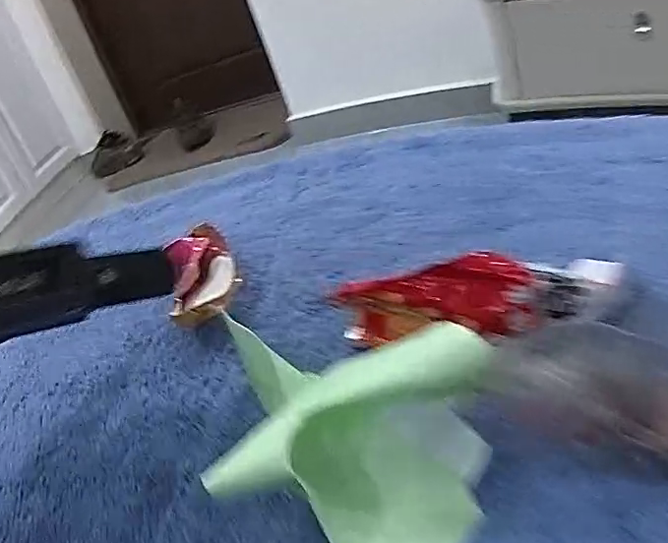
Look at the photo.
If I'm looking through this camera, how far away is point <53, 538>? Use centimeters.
20.4 cm.
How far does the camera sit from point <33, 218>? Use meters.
2.115 m.
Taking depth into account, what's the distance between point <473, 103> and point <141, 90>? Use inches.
59.3 in.
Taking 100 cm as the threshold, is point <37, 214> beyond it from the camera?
Yes.
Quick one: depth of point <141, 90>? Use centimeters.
243.1 cm.
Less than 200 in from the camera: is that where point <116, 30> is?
Yes.
